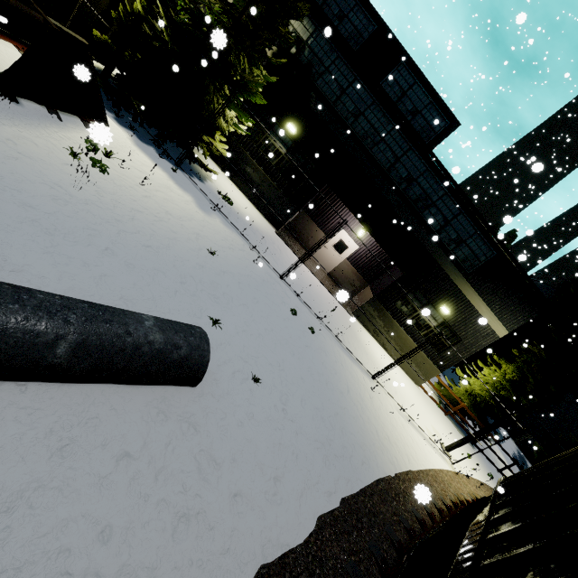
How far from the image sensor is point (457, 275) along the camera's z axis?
1459cm

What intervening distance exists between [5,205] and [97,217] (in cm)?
135

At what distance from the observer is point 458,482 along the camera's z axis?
10.8m

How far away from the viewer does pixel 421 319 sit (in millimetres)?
15703

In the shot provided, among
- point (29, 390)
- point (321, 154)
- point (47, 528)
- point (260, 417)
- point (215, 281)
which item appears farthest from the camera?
point (321, 154)

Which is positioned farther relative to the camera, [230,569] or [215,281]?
[215,281]

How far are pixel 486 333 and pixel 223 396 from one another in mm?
15643

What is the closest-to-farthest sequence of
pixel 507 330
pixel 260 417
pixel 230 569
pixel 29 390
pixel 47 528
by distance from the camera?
pixel 47 528 < pixel 29 390 < pixel 230 569 < pixel 260 417 < pixel 507 330

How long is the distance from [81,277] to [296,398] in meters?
4.58

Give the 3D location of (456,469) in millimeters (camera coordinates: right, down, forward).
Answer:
(6983, 7510, 12047)

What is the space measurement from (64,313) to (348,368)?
8628 mm

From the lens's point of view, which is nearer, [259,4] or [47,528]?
[47,528]

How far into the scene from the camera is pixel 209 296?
6305 millimetres

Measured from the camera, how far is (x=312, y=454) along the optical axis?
18.0ft

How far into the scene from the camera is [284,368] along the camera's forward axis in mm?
6738

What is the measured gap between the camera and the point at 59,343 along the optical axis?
291 cm

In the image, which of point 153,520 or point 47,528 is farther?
point 153,520

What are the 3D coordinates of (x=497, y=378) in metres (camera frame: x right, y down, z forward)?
(13.03, 5.63, 18.09)

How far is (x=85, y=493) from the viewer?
2.63 m

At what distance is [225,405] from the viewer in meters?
4.60

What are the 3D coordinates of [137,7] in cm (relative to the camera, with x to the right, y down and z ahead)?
(-497, -924, 949)

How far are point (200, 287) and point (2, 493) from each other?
432 centimetres

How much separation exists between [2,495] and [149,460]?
123 centimetres
